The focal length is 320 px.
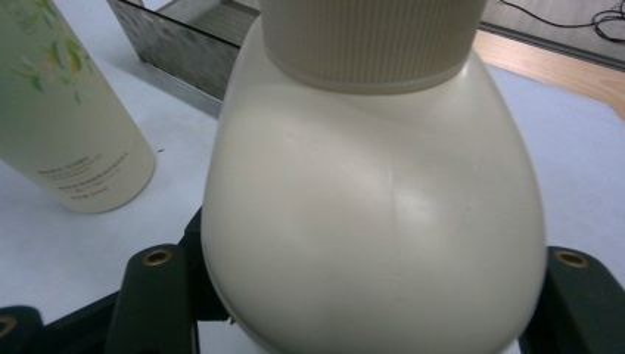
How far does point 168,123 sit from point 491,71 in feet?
1.10

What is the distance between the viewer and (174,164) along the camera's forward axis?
10.79 inches

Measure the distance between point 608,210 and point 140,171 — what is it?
364 millimetres

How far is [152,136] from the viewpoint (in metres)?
0.29

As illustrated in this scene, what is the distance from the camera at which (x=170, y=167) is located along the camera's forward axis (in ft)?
0.90

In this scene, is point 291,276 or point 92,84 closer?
point 291,276

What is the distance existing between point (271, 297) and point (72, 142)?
19.6 cm

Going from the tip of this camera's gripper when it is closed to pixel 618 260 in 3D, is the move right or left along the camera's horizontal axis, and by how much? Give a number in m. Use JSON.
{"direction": "right", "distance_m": 0.207}

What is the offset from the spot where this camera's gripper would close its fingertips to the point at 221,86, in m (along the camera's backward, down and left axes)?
(-0.179, -0.089, 0.091)

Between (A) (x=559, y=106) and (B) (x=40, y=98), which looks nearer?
(B) (x=40, y=98)

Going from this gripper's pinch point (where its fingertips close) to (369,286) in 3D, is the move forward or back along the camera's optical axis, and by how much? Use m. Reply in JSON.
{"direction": "back", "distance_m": 0.054}

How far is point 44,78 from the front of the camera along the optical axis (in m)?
0.16

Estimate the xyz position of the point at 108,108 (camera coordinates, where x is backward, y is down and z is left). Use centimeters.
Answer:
(-20.8, -4.5, 13.3)

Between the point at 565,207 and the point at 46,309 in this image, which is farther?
the point at 565,207

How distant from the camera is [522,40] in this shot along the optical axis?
1.43 meters

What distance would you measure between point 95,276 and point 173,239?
0.184ft

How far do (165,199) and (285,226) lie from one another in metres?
0.22

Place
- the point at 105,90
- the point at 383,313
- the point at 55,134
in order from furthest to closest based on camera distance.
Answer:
1. the point at 105,90
2. the point at 55,134
3. the point at 383,313

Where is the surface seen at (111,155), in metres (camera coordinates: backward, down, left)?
(-0.219, -0.014, 0.138)

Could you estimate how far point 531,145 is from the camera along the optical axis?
282mm

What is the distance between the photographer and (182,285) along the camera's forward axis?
0.06 m

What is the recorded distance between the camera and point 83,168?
0.21 m

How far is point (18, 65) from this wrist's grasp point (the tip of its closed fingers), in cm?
16.6

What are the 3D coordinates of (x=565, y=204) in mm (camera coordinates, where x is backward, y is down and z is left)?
(-249, 22, -199)

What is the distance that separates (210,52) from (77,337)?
240 mm

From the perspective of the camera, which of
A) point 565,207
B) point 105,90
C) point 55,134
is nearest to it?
point 55,134

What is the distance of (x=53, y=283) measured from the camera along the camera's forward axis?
0.22 m
